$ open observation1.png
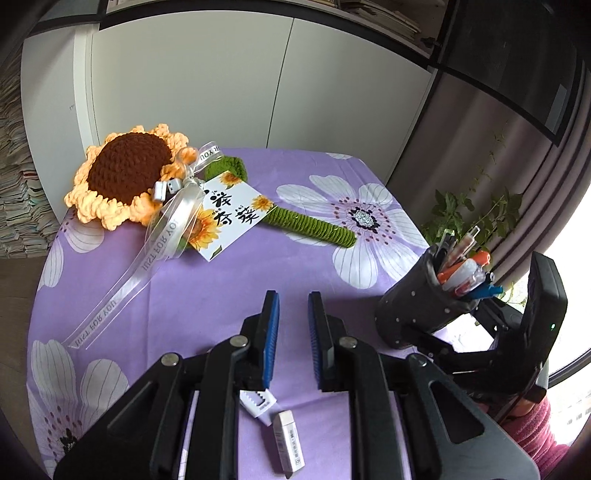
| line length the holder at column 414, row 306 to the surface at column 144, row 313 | 9.7 in |
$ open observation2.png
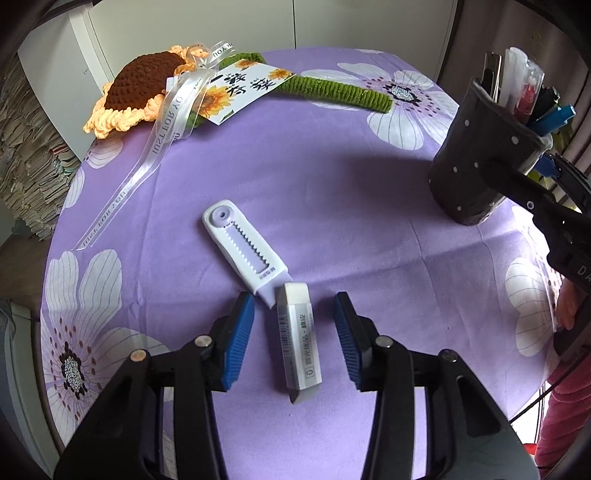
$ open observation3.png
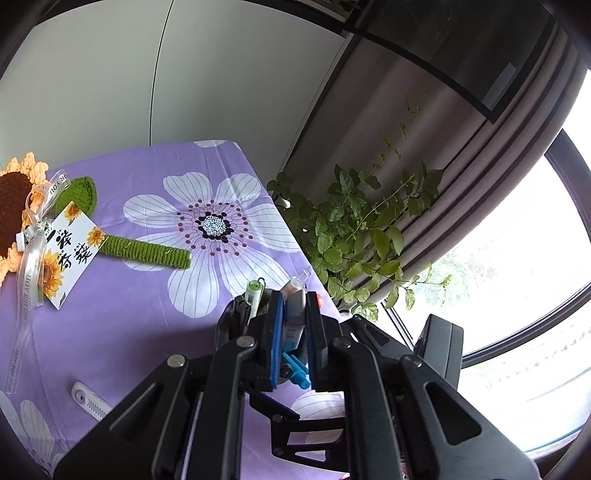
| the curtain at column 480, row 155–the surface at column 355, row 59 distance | 20.1 in |
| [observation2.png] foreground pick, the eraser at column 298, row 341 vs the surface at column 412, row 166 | the eraser at column 298, row 341 |
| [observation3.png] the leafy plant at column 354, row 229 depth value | 22.3 in |
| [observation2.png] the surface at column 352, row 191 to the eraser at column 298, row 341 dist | 4.3 in |
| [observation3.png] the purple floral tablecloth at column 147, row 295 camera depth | 8.2 in |
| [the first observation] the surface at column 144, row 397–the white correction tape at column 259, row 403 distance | 4.8 in |
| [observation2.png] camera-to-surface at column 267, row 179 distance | 6.5 in |
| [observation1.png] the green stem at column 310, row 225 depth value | 10.8 in |
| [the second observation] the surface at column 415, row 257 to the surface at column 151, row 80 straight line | 13.2 in |
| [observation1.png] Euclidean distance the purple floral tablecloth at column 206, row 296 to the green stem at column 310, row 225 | 5.7 in |
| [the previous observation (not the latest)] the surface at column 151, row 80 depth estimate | 7.1 in |
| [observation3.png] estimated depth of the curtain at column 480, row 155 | 15.8 in |
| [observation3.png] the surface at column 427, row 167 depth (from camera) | 21.0 in |
